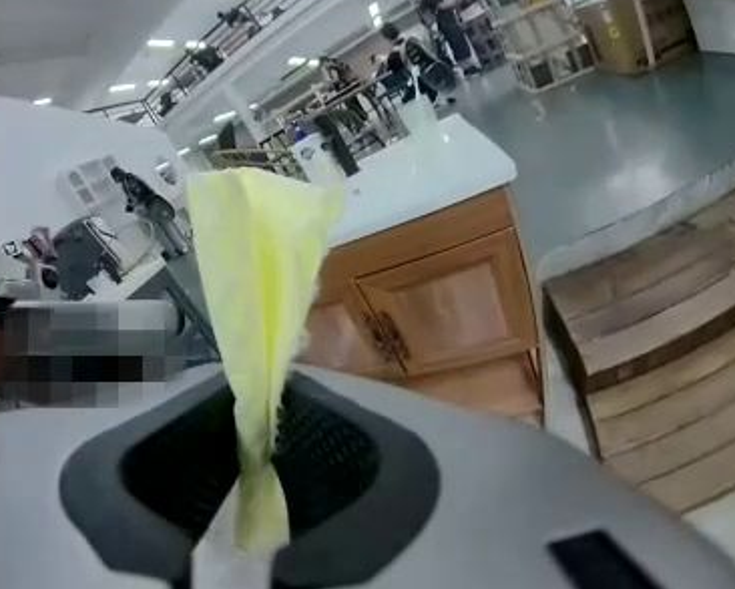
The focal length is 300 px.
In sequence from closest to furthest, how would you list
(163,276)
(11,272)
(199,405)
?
(199,405), (11,272), (163,276)

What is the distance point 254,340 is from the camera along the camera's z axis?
0.092m

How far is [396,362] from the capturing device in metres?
0.692

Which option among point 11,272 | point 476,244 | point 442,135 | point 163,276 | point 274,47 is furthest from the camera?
point 274,47

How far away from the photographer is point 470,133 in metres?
0.564

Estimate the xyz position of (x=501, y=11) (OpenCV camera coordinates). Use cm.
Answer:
(115.8, -189.1, 165.7)

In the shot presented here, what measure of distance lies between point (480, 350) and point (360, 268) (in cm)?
30.5

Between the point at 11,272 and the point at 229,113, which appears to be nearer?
the point at 11,272

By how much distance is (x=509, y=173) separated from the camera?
0.415 metres

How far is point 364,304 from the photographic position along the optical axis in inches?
23.71

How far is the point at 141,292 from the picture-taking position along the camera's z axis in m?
1.011

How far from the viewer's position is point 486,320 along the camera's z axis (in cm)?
60.6

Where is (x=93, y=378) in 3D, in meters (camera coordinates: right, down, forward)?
(-0.151, 0.061, 0.132)

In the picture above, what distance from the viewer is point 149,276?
106.8 cm

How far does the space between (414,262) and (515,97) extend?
2.586 metres

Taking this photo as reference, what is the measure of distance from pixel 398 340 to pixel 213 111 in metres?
6.372

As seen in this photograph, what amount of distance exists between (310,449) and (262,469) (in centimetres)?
3.2

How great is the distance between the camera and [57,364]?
117mm

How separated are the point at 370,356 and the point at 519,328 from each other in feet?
0.996

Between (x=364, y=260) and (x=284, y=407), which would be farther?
(x=364, y=260)

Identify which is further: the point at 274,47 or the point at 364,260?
the point at 274,47

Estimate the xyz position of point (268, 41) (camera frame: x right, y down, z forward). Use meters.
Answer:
(-1.629, -4.909, 4.371)

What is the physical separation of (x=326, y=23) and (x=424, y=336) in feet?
20.271
